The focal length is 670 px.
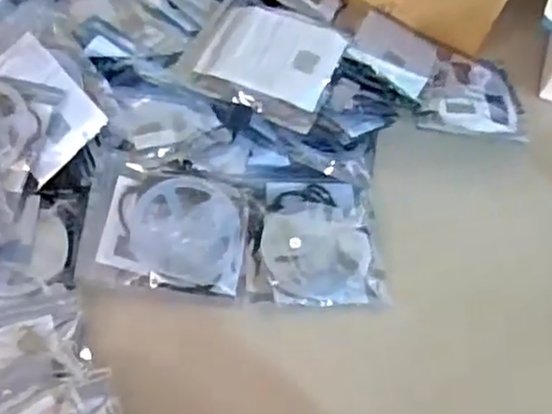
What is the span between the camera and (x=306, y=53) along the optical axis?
64.8cm

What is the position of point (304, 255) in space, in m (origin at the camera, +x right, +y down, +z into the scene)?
(0.026, 0.045, 0.619)

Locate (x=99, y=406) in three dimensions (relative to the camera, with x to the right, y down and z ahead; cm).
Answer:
(-13.7, 15.6, 50.5)

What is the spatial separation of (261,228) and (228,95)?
0.132m

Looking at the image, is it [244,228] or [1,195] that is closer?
[1,195]

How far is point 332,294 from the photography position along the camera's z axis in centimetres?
60.5

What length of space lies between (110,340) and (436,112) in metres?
0.400

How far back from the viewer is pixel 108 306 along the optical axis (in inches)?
22.15

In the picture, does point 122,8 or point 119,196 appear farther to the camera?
point 122,8

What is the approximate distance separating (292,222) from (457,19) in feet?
1.223

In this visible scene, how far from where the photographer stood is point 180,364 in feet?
1.756

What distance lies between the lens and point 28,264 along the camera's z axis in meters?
0.579

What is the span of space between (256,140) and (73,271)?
218 mm

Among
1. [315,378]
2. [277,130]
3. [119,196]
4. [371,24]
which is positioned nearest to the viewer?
[315,378]

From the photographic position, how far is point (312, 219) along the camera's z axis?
0.653 m

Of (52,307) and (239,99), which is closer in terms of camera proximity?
(52,307)

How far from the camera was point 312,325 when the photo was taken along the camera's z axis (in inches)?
22.75

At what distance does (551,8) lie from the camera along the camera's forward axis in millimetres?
762

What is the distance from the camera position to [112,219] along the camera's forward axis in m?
0.592

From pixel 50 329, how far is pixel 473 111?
47.6cm

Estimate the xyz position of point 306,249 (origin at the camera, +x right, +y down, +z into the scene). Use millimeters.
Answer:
(28, 39, 621)

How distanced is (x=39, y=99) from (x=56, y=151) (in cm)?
5.1

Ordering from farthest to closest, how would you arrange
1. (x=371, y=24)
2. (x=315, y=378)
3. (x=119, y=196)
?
1. (x=371, y=24)
2. (x=119, y=196)
3. (x=315, y=378)
